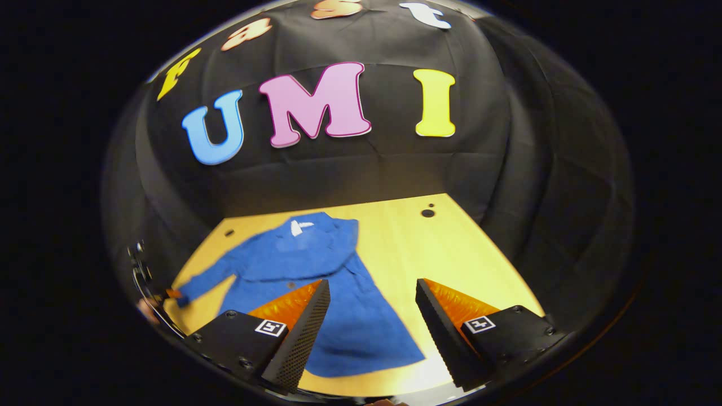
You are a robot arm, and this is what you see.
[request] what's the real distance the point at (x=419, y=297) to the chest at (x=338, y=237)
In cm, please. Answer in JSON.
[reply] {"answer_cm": 47.0}
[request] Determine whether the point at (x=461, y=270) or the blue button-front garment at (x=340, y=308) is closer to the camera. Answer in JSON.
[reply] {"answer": "blue button-front garment at (x=340, y=308)"}
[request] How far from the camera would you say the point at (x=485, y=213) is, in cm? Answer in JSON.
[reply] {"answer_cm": 84.5}
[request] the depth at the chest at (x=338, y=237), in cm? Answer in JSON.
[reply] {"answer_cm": 57.7}
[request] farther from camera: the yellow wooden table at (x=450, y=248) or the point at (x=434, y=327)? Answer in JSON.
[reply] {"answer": "yellow wooden table at (x=450, y=248)"}
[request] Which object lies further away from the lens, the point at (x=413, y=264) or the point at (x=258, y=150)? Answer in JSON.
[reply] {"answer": "point at (x=258, y=150)"}
